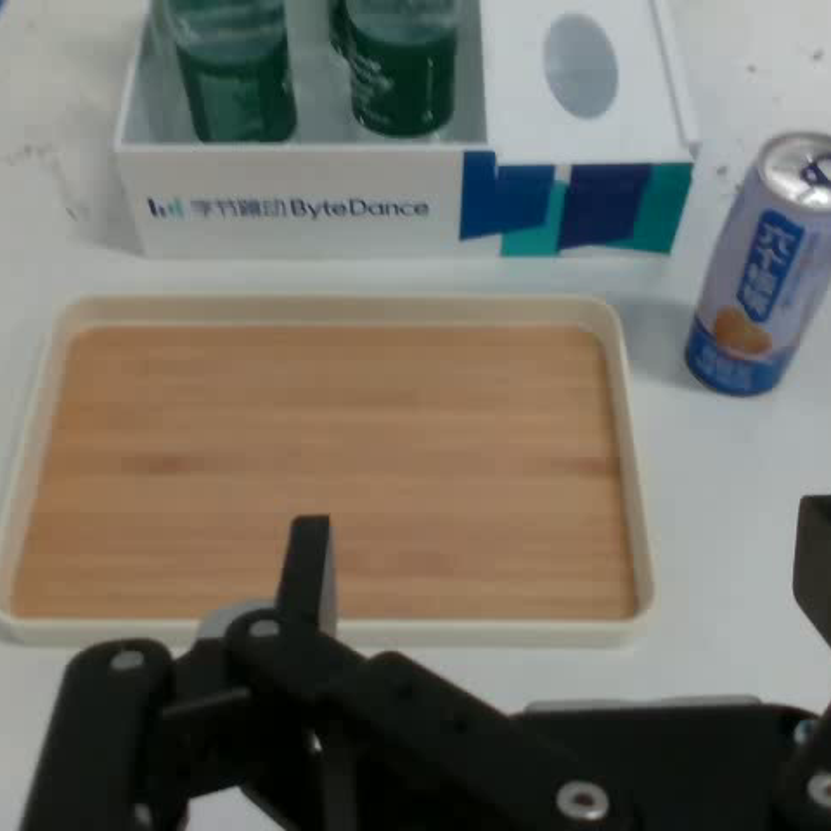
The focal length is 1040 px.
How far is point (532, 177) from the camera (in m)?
0.544
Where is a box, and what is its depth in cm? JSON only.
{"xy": [544, 168], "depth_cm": 53.8}
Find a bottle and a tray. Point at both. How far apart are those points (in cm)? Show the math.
Bottle: at (232, 42), depth ≈ 53.1 cm
Tray: at (456, 428), depth ≈ 52.8 cm
Offset in the image plane ≈ 22.5 cm
Depth offset = 53.1 − 52.8 = 0.3 cm
Straight-line distance = √(offset in the image plane² + depth offset²) = √(22.5² + 0.3²) = 22.5 cm
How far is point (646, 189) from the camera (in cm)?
55.0
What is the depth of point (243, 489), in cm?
51.0
